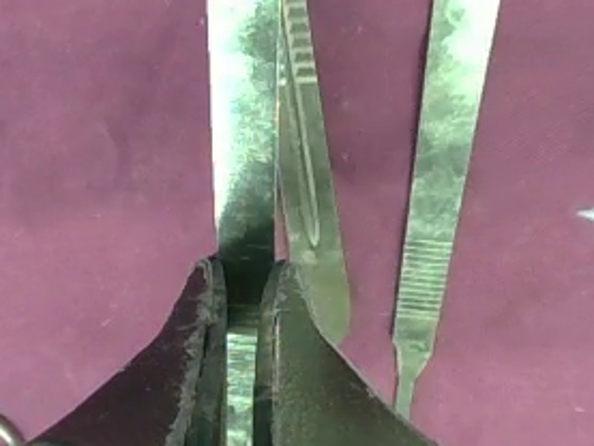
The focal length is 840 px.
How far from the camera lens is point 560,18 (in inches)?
5.81

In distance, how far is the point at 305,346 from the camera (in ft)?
0.341

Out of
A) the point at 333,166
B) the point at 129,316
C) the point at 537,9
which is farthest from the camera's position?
the point at 129,316

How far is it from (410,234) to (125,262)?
0.203 feet

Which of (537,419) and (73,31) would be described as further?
(537,419)

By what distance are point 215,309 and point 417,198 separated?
65 millimetres

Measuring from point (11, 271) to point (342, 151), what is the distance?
0.258 feet

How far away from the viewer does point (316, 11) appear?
0.486 feet

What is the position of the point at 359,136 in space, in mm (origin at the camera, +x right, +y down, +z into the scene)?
(12, -17, 164)

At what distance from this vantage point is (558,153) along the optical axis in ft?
0.539

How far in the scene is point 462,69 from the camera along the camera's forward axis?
0.503 feet

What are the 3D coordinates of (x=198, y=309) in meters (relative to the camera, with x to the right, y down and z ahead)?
(-0.014, 0.012, 0.119)

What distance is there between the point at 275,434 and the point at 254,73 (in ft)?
0.211

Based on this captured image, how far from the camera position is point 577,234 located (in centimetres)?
17.7

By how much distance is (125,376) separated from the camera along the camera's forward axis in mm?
96

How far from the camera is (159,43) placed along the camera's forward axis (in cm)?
15.3

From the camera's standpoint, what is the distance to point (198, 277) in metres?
0.133

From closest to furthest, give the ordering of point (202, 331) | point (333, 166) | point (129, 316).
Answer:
point (202, 331), point (333, 166), point (129, 316)

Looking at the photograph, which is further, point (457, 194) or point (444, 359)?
point (444, 359)

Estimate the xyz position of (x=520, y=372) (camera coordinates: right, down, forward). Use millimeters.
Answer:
(52, 35, 201)

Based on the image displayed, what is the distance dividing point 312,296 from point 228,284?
0.168ft

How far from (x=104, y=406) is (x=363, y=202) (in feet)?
0.310

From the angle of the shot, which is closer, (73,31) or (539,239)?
(73,31)
